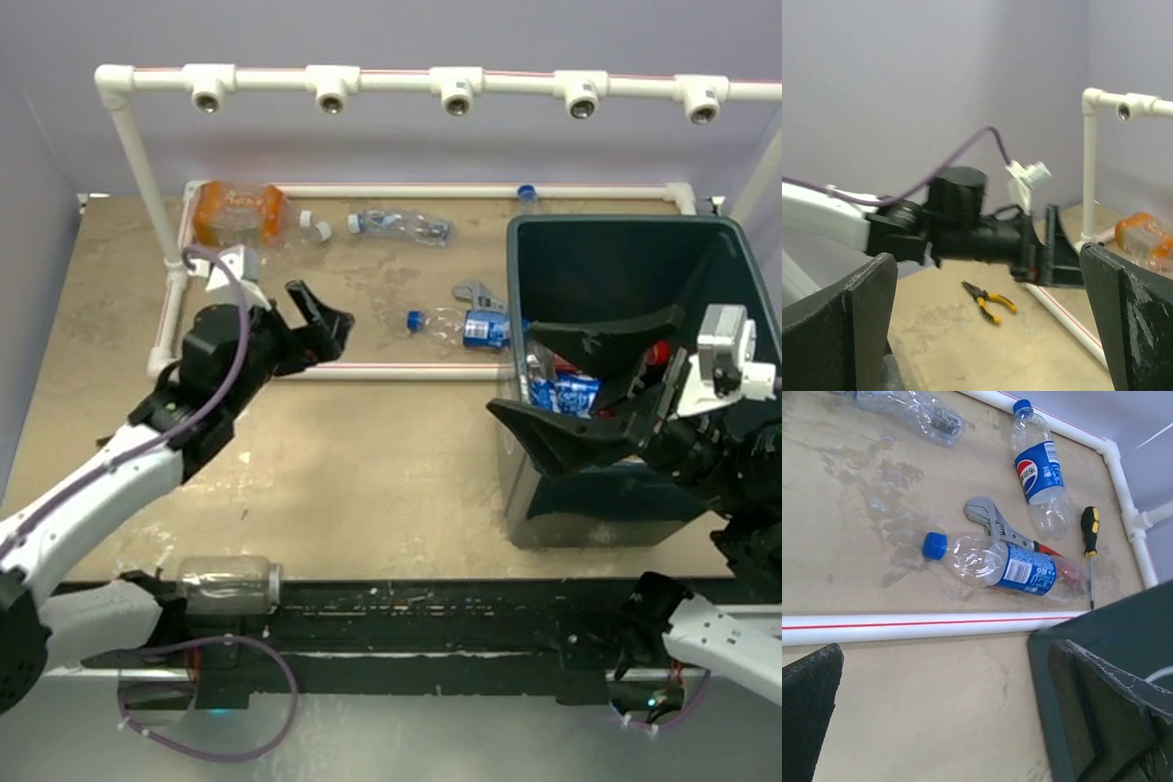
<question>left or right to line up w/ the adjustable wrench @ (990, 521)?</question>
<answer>My answer: right.</answer>
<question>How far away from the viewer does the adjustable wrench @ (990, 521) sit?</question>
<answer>Its depth is about 0.480 m.</answer>
